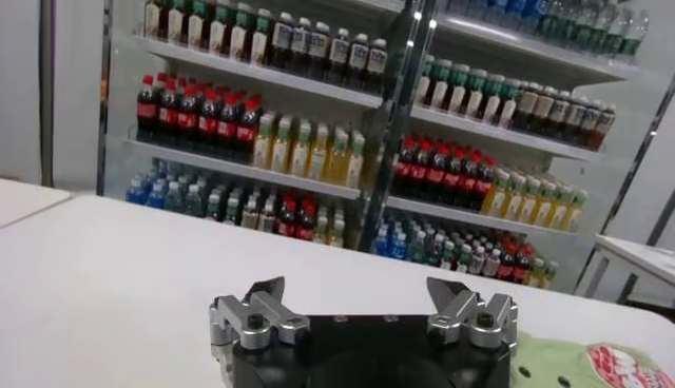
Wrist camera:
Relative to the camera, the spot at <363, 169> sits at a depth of 5 ft.
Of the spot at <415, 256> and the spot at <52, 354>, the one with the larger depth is the spot at <415, 256>.
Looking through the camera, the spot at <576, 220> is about 5 ft away.
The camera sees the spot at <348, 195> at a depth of 4 ft.
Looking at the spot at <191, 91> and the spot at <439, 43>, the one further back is the spot at <439, 43>.
